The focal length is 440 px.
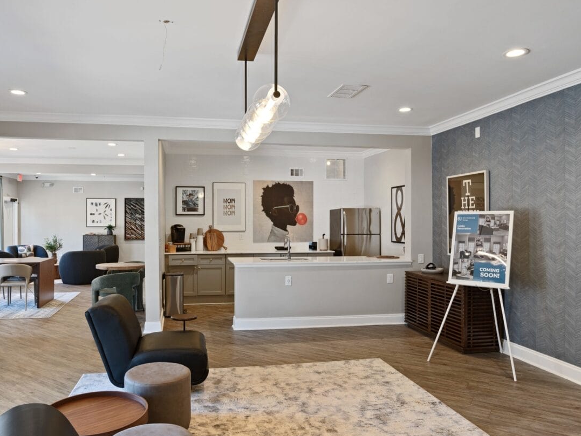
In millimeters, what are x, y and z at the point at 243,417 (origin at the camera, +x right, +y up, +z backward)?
(-339, -1414, -3150)

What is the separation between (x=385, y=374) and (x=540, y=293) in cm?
169

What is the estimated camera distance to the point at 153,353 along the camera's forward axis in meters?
3.35

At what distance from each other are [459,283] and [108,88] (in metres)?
3.90

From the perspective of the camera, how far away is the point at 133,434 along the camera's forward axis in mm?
1980

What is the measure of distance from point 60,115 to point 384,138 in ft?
13.5

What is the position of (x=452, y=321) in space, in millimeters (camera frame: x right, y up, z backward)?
(1753, -1128, -4972)

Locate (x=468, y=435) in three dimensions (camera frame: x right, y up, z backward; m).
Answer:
(1.15, -1.41, -3.00)

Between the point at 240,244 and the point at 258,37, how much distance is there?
17.3ft

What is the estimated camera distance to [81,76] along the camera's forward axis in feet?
11.9

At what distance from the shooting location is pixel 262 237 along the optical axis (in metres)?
7.81

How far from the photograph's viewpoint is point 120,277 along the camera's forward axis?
6.02 metres

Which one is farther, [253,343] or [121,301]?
[253,343]

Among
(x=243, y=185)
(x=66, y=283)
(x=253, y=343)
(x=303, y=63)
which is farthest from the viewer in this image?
(x=66, y=283)

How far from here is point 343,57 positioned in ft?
11.0

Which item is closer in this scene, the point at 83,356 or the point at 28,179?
the point at 83,356

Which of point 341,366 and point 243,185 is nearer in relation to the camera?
point 341,366

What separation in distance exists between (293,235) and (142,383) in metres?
5.38

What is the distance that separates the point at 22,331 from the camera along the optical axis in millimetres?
5474

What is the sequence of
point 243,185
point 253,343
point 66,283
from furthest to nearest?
point 66,283
point 243,185
point 253,343

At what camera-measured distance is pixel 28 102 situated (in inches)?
174

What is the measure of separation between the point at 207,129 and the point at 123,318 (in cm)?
283

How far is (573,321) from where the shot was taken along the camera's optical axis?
13.3ft
